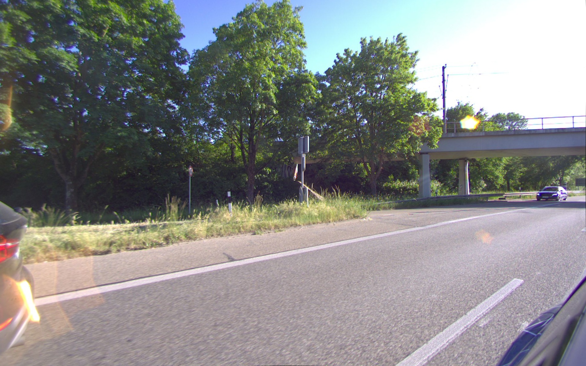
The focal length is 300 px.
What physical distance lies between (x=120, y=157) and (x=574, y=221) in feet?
85.3

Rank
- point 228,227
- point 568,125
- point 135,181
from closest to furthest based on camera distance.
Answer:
1. point 228,227
2. point 135,181
3. point 568,125

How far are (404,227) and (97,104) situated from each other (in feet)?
55.2

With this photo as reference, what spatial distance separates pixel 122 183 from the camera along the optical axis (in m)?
24.6

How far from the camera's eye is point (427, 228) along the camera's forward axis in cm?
968

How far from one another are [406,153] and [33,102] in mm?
26273

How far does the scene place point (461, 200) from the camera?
2594 cm

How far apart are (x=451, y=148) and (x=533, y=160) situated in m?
48.7

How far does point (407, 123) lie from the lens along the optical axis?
23418mm

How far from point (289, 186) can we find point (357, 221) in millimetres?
16453

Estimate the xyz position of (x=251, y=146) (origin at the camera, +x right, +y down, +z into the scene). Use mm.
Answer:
(-2805, -2340, 22390)

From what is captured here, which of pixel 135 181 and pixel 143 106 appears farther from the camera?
pixel 135 181

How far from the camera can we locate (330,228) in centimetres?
962

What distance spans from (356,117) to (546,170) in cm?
5564

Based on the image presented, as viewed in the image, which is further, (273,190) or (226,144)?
(226,144)

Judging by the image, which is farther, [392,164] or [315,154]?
[392,164]

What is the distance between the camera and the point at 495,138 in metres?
28.6

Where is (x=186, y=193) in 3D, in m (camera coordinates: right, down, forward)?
(-7.82, 1.01, 23.09)

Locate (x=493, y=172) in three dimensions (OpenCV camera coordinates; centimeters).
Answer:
(3134, -106, 4648)

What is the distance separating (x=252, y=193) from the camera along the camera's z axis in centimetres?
2236

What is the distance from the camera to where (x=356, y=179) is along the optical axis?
41.4 m

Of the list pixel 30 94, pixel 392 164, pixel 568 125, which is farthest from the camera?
pixel 392 164

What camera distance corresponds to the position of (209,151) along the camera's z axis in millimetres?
29198
